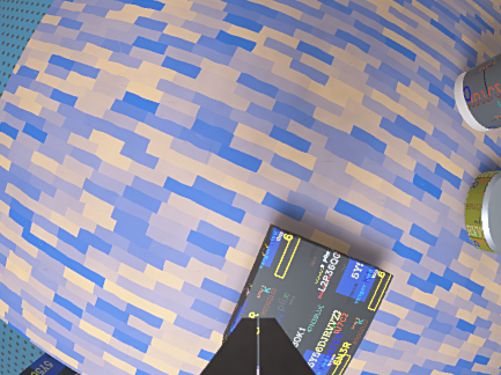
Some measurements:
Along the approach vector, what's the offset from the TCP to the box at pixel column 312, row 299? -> 88 mm
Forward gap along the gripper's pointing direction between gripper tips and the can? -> 98 mm
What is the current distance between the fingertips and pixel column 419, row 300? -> 209 mm
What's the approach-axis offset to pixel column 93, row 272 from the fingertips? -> 114 mm
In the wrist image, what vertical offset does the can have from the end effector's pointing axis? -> 50 mm up
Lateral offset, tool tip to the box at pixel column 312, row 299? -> 41 mm to the right
